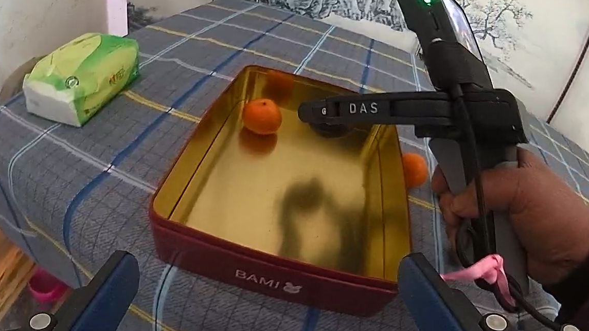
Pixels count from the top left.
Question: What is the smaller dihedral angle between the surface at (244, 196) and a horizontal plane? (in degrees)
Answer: approximately 2°

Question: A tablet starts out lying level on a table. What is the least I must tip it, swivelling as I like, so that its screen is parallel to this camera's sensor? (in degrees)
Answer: approximately 49°

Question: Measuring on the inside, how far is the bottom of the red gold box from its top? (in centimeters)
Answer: approximately 4.8 cm

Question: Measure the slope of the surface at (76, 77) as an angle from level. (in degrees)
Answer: approximately 34°

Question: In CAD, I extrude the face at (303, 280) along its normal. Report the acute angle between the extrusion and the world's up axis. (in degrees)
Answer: approximately 89°

